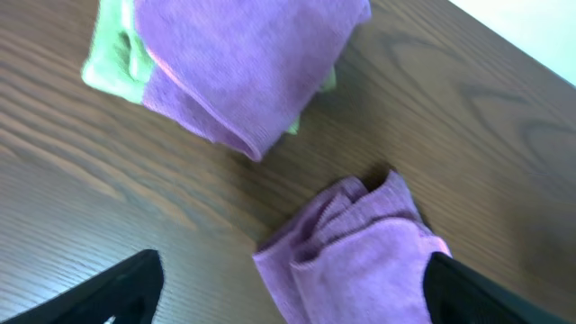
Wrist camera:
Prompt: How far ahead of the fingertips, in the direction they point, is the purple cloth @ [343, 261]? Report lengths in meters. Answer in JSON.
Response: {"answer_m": 0.101}

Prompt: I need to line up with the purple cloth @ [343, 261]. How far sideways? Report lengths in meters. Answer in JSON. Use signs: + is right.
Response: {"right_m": 0.042}

